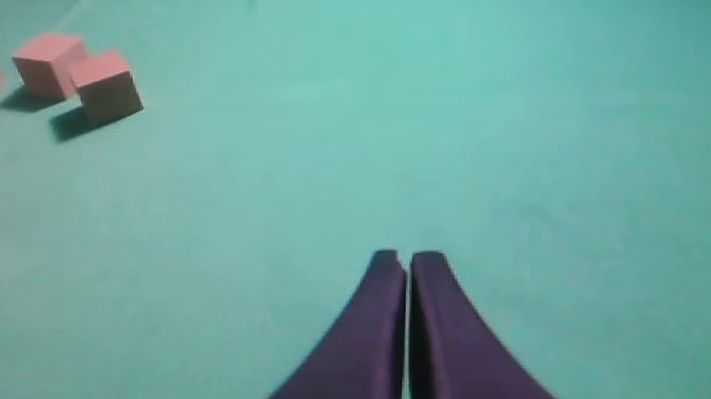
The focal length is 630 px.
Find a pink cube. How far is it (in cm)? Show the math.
Position in the image: (43, 59)
Opposite edges: (44, 95), (53, 34)
Size in pixels = √((53 - 44)² + (95 - 34)²) = 62 px
Real size ≈ 4.0 cm
Distance = focal length × real size / size in pixels = 630 × 4.0 / 62 = 40.6 cm
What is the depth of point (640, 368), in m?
0.231
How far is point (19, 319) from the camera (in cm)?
26.2
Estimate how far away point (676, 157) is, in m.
0.318
